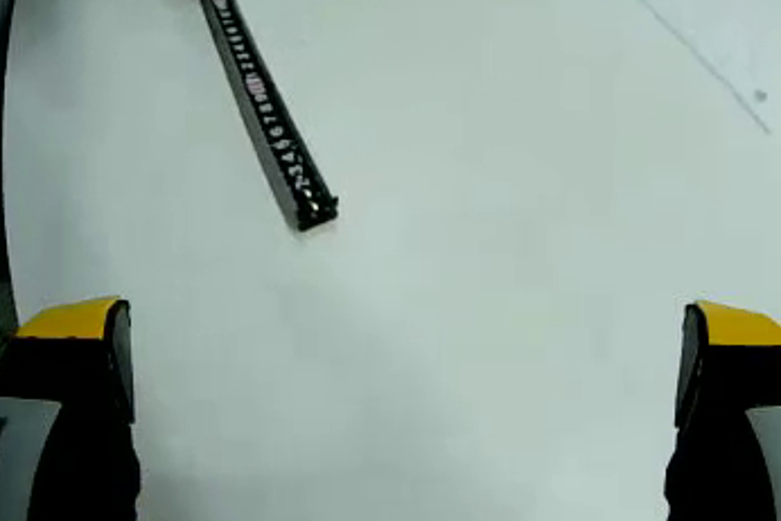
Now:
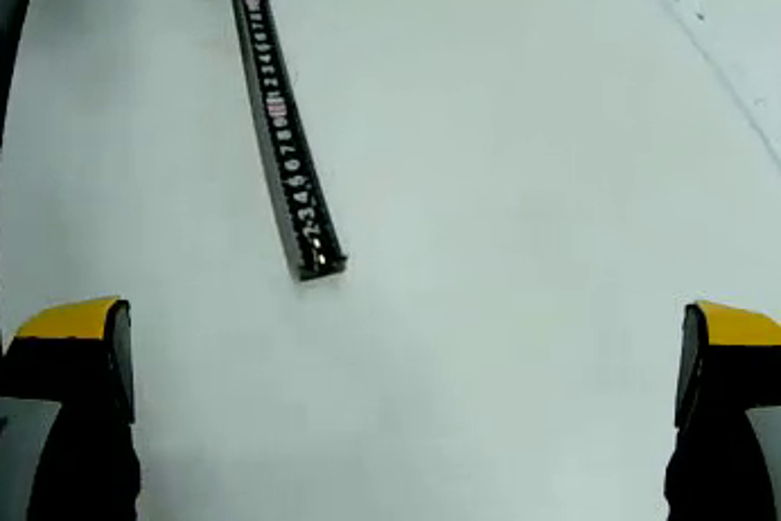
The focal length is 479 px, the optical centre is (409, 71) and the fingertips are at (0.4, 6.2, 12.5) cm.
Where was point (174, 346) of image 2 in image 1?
[173, 347]
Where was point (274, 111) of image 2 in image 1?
[255, 94]
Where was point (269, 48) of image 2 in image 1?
[242, 39]
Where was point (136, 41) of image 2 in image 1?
[115, 48]
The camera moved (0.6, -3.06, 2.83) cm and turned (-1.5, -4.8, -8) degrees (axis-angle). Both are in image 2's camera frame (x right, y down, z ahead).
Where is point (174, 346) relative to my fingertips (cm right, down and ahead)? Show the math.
Same point in image 1: (173, 347)
Lens distortion: too large to triangulate
Estimated depth ≈ 18.8 cm
Right of the camera ≈ -11.6 cm
Down from the camera ≈ 13.6 cm
From the fingertips = (right, down, depth) - fingertips = (-11.6, 13.6, 18.8) - (0.4, 6.2, 12.5) = (-12.0, 7.4, 6.3) cm
If I closed now, would that point be between the fingertips? no
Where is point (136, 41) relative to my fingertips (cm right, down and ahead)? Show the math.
Same point in image 1: (115, 48)
Lens distortion: too large to triangulate
Estimated depth ≈ 29.4 cm
Right of the camera ≈ -19.0 cm
Down from the camera ≈ -2.1 cm
From the fingertips = (right, down, depth) - fingertips = (-19.0, -2.1, 29.4) - (0.4, 6.2, 12.5) = (-19.4, -8.3, 16.9) cm
If I closed now, would that point be between the fingertips? no
